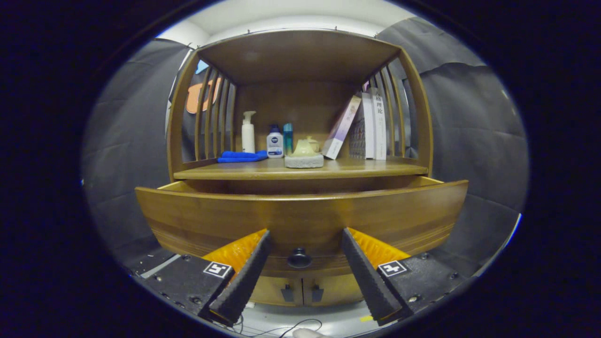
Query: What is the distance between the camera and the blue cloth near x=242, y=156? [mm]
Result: about 428mm
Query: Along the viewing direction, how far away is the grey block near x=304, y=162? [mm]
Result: about 270mm
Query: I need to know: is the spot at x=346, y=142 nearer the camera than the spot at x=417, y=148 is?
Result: yes
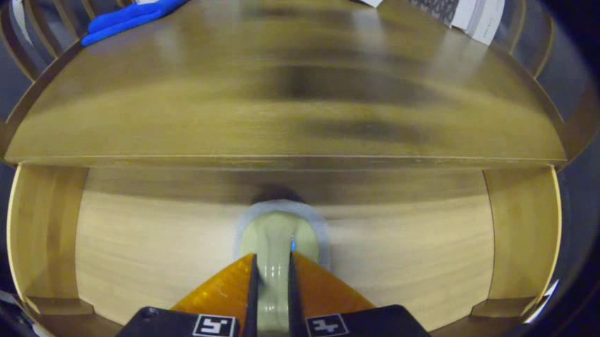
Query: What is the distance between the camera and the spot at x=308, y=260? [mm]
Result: about 127mm
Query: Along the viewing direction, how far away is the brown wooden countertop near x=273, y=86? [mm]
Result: about 100mm
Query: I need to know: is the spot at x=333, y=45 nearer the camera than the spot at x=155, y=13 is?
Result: yes
